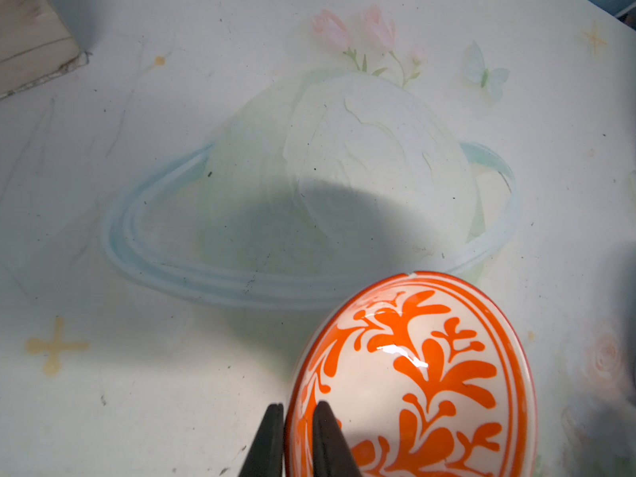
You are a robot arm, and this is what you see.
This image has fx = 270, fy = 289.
am I lined up on the orange-white patterned bowl at (x=414, y=361) to within 0.03 m
Answer yes or no. -> no
Determine the axial distance between the fingertips and the orange-white patterned bowl at (x=414, y=361). -> 0.040 m
